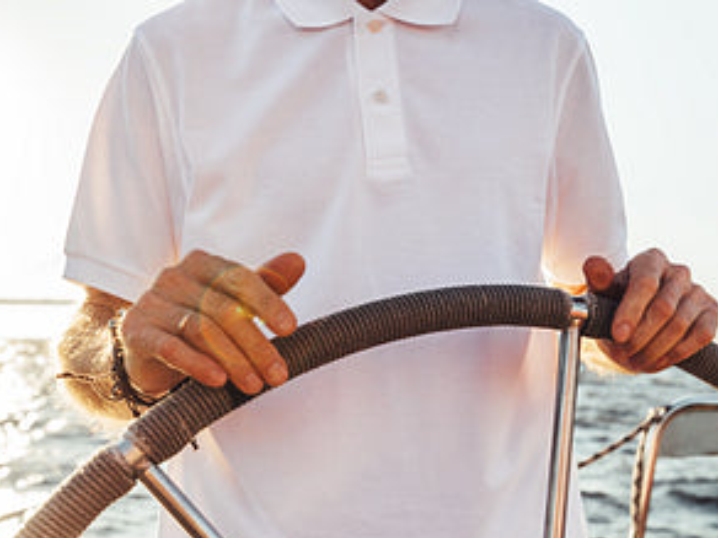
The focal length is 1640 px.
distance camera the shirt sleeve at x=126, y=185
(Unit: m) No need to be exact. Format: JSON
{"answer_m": 1.5}
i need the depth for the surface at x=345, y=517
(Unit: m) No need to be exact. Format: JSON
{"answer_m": 1.5}
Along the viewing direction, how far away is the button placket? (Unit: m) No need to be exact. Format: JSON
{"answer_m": 1.5}
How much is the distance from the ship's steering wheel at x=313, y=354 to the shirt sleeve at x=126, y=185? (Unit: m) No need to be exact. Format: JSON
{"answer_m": 0.4}
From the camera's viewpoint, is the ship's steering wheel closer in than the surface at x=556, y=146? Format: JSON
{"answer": true}
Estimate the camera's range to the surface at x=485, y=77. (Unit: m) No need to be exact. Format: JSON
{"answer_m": 1.6}
